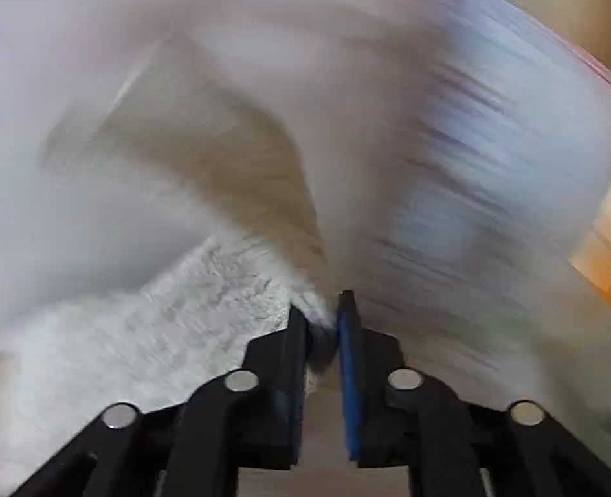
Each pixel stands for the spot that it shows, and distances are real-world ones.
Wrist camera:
distance from the spot at pixel column 373, row 365 to the spot at pixel column 274, row 384 is roughly 2 centimetres
distance from the spot at pixel column 345, row 91 to the spot at pixel column 40, row 30 is roughly 18 centimetres
distance from the spot at pixel column 185, row 30 to the spot at pixel column 34, row 113 is roughly 9 centimetres
Relative to the camera, the spot at pixel column 345, row 91 sits at a depth of 23 centimetres.
Looking through the camera, the spot at pixel column 373, row 365 is about 9 centimetres away.
